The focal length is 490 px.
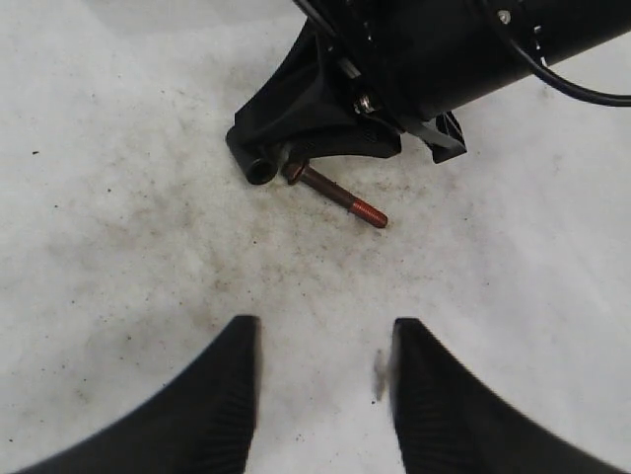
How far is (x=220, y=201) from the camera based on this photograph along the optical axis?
0.857 feet

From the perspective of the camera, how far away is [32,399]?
0.199 m

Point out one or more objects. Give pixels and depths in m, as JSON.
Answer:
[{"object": "short black sleeve", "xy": [261, 171], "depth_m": 0.260}, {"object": "copper-coloured bolt", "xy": [335, 196], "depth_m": 0.287}]

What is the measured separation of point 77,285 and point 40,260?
19 mm

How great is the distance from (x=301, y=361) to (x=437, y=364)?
0.172m

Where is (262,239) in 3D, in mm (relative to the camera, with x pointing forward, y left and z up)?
(266, 29, -13)

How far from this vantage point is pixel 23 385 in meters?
0.199

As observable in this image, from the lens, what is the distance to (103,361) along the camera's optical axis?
21.4cm

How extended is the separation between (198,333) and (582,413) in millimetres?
268

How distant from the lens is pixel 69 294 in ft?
0.709

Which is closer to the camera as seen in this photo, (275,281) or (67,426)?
(67,426)

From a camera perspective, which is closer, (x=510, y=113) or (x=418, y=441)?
(x=418, y=441)

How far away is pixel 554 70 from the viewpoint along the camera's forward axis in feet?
1.448

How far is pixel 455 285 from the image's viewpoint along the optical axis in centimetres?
31.8

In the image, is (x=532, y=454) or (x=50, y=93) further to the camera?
(x=50, y=93)

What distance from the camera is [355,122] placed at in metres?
0.226

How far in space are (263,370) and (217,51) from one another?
7.20 inches

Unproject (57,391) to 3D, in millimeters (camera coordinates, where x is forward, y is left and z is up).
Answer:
(204, 107, -73)
